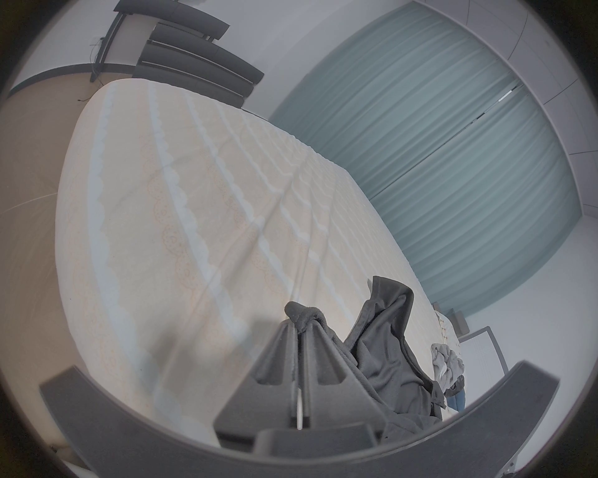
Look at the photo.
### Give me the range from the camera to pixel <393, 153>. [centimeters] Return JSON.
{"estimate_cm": 126.2}

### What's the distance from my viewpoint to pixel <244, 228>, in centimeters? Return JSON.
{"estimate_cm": 17.1}

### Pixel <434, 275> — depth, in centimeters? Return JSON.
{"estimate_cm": 128.5}

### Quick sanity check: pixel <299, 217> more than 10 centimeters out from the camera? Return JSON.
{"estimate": true}

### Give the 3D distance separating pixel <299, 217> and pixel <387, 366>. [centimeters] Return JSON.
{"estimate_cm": 30.0}

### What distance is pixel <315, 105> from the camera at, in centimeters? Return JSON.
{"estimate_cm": 150.4}

